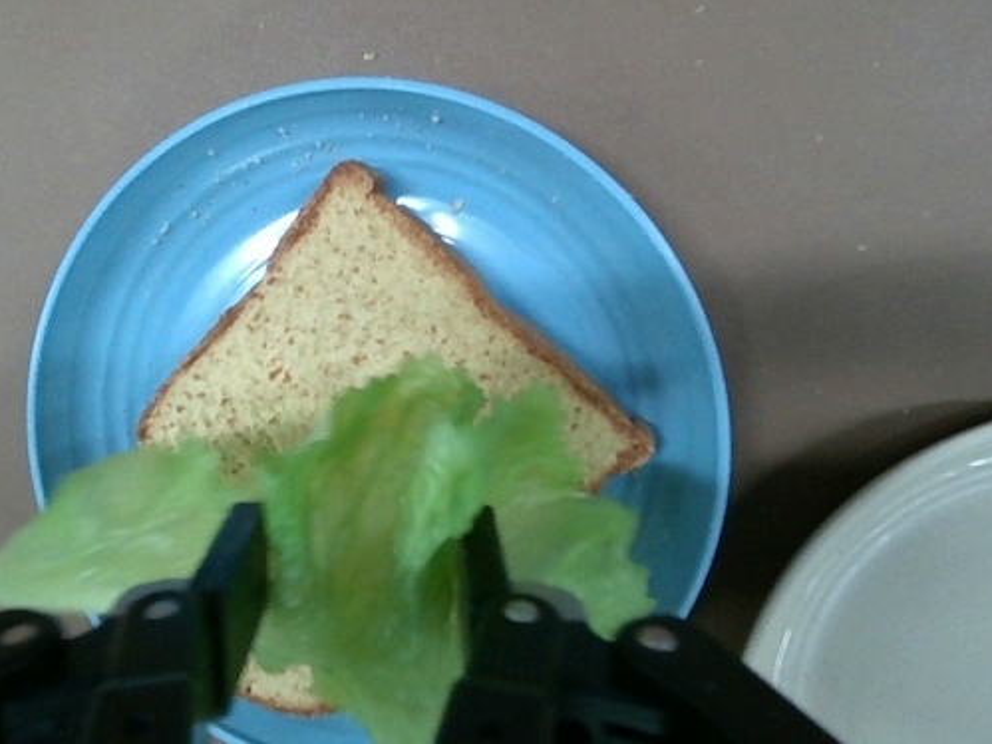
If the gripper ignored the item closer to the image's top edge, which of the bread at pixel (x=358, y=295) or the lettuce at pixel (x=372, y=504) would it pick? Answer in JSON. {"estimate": "the lettuce"}
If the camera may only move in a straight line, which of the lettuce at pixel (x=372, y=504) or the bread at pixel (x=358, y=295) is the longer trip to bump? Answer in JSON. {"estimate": "the bread"}
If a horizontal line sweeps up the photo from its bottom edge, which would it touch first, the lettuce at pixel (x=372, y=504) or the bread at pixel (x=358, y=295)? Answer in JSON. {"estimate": "the lettuce"}
